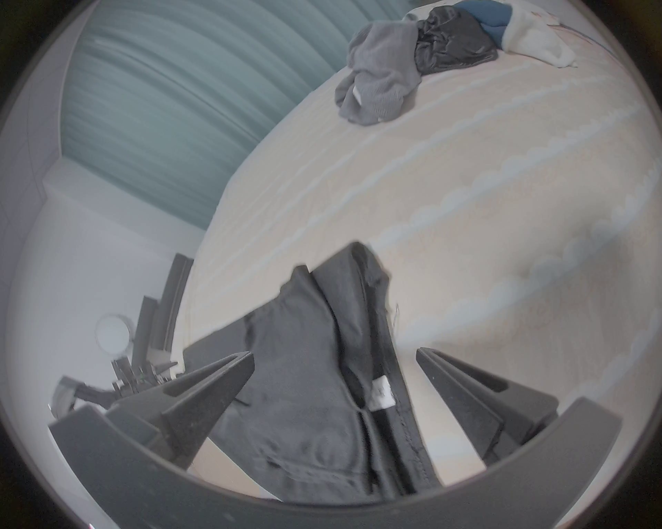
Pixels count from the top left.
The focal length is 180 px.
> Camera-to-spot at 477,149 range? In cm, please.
11.3 cm
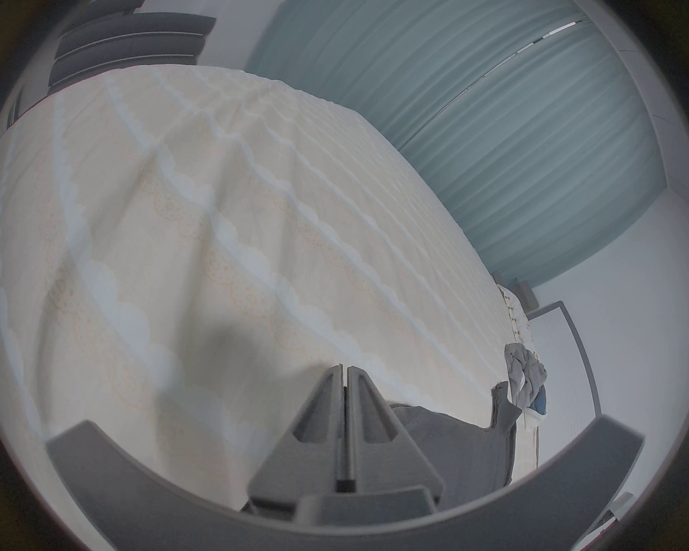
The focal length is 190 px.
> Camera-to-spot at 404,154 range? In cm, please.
109.7 cm
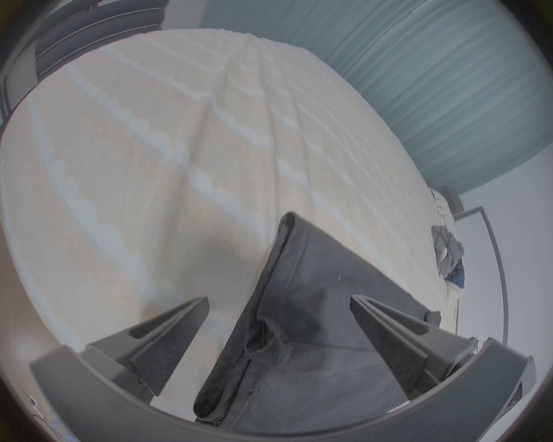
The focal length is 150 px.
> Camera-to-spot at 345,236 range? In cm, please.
17.3 cm
